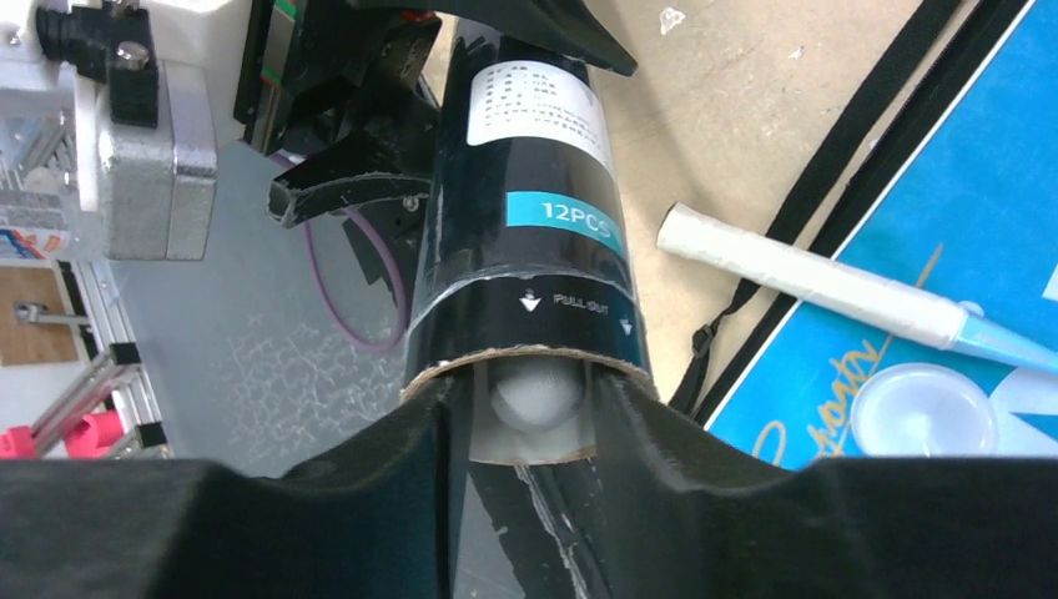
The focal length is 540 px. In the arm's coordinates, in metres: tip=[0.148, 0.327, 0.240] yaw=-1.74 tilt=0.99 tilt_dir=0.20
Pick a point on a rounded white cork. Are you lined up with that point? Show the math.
Rounded white cork: at (534, 397)
Where the gripper would land if lowered straight down: (533, 363)
Offset right in the picture ≈ 0.007 m
Offset up in the picture ≈ -0.007 m
Picture right, in the arm's axes = (cos(yaw), sin(yaw)) = (cos(-1.74), sin(-1.74)) = (-0.168, -0.986)
Picture up, in the arm's axes = (-sin(yaw), cos(yaw)) = (0.986, -0.168)
Move = offset right · picture right + offset up · picture up = 0.007 · (-0.168, -0.986) + (-0.007) · (0.986, -0.168) = (-0.008, -0.006) m
New position = tip + move = (0.148, 0.327) + (-0.008, -0.006) = (0.140, 0.321) m
Length of the move = √((-0.008)² + (-0.006)²) = 0.010 m
Lined up (within 0.02 m)? 0.010 < 0.02, so yes
